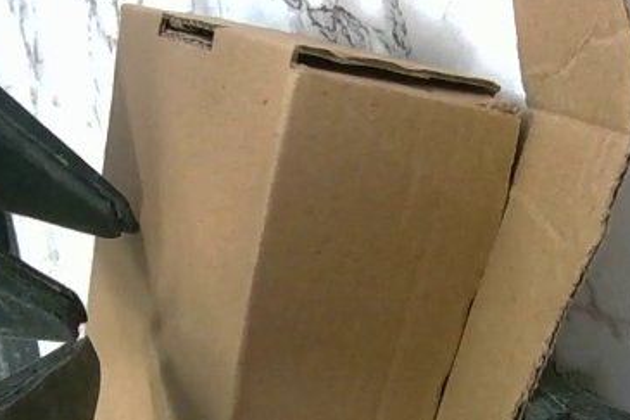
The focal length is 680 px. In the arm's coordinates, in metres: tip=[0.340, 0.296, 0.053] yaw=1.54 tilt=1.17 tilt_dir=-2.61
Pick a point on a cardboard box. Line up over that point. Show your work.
Cardboard box: pixel (304, 417)
Spot straight below the gripper: (279, 352)
Error right in the picture ~ 0.017 m
Error up in the picture ~ -0.010 m
Picture right, in the arm's axes = (cos(yaw), sin(yaw)) = (cos(1.54), sin(1.54)) = (0.031, 1.000)
Picture up, in the arm's axes = (-sin(yaw), cos(yaw)) = (-1.000, 0.031)
Move = error right * picture right + error up * picture up = 0.017 * (0.031, 1.000) + (-0.010) * (-1.000, 0.031) = (0.011, 0.017) m
Goal = tip + move = (0.340, 0.296) + (0.011, 0.017) = (0.351, 0.313) m
Length of the move = sqrt(0.011**2 + 0.017**2) = 0.02025 m
Lined up before the move (within 0.02 m)? 0.02025 >= 0.02, so no
